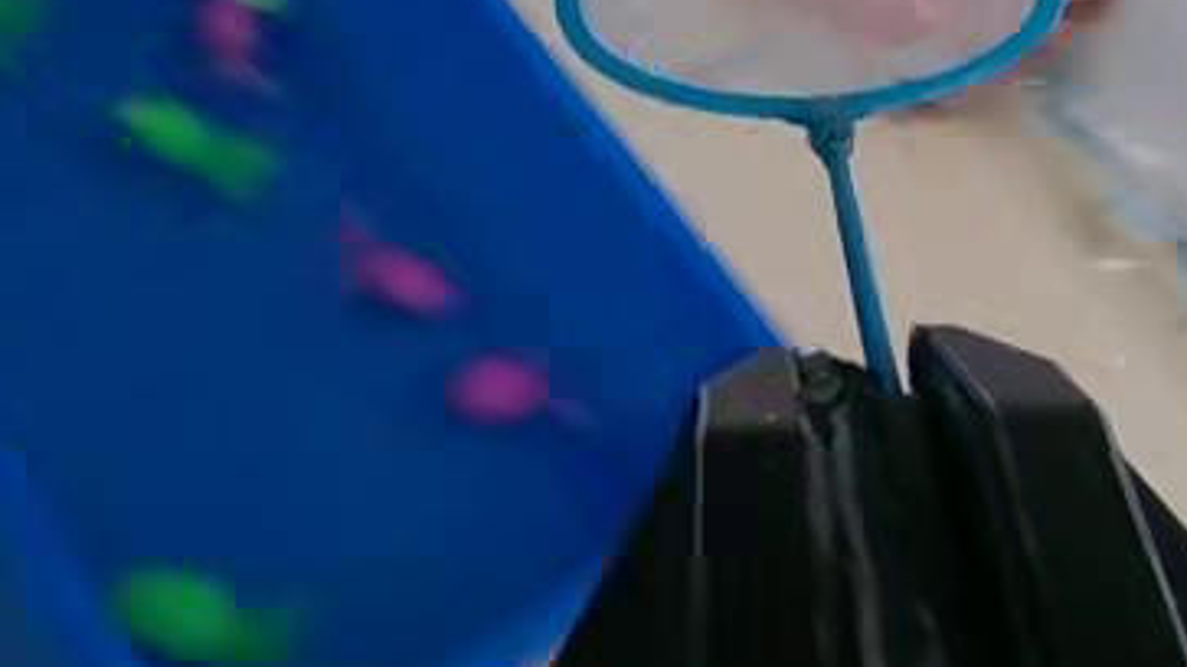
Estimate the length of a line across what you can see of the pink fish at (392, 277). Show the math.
Actual size: about 3.1 cm
Endpoints: (340, 244), (445, 310)
Apparent size = sqrt((445 - 340)^2 + (310 - 244)^2) = 124 px
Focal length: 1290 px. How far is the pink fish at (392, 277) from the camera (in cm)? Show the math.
Depth = focal length * actual size / apparent size = 1290 * 3.1 / 124 = 32.2 cm
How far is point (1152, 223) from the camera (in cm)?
61.6
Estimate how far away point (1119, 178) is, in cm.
62.2
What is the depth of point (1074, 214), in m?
0.58
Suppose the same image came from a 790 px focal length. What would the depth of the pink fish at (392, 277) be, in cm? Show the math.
Depth = focal length * actual size / apparent size = 790 * 3.1 / 124 = 19.8 cm
